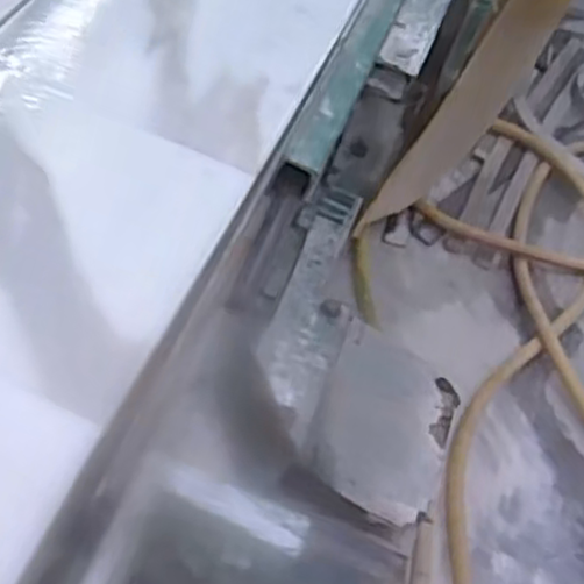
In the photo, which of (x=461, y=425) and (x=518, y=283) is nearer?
(x=461, y=425)

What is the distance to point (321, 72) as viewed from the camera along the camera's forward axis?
891mm

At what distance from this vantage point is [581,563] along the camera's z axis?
1504 mm

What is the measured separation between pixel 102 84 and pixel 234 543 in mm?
449

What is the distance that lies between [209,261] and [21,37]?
312 mm

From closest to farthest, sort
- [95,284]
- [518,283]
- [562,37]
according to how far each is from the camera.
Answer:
[95,284], [518,283], [562,37]

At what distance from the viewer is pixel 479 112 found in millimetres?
1518

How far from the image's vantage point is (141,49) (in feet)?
2.773

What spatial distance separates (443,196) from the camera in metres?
1.913

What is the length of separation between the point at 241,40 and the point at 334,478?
0.518 metres

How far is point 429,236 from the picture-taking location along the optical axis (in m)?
1.848

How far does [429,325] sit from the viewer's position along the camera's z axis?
1.695 metres

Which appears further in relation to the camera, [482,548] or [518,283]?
[518,283]

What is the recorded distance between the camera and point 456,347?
1.675 metres

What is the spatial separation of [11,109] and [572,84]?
5.958ft

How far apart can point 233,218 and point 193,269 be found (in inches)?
2.74

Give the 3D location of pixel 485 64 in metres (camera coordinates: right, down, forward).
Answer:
(0.311, -0.370, 1.416)

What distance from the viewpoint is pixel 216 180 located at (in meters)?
0.771

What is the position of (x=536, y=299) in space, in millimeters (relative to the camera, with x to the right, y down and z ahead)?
(494, 14, 1793)

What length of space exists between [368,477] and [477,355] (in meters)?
0.689

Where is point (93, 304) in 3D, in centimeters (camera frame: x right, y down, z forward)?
(-15.8, 1.0, 66.1)

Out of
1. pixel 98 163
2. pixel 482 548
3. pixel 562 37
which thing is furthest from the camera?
pixel 562 37

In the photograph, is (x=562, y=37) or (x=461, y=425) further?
(x=562, y=37)
